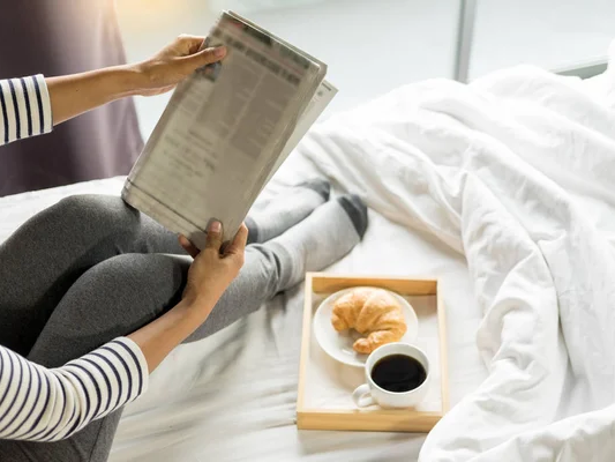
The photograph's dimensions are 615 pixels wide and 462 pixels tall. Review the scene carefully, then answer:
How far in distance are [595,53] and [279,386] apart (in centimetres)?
180

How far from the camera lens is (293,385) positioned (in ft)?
3.46

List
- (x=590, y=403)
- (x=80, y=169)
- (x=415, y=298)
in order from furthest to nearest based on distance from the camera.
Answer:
1. (x=80, y=169)
2. (x=415, y=298)
3. (x=590, y=403)

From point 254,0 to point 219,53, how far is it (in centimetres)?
159

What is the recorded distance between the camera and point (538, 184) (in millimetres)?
1165

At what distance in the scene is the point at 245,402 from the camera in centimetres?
103

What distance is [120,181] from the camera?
4.69 feet

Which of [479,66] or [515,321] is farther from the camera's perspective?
[479,66]

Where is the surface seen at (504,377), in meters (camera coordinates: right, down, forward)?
(0.24, 0.18, 0.94)

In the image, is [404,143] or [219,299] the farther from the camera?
[404,143]

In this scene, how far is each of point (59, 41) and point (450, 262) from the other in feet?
3.14

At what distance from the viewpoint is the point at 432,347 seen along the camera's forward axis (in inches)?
43.4

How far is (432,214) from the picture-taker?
126 cm

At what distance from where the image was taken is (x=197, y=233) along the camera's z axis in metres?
0.96

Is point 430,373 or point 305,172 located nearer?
point 430,373

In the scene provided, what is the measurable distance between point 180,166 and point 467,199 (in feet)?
1.59

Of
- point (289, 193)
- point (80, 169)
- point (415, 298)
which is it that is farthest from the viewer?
point (80, 169)

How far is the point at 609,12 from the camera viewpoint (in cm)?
253

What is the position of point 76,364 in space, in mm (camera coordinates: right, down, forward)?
(-237, 137, 781)

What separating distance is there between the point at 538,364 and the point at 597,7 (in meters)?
1.95

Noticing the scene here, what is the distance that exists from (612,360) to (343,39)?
1772 millimetres

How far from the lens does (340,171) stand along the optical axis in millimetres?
1419

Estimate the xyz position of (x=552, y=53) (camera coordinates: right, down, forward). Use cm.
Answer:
(79, -57, 245)
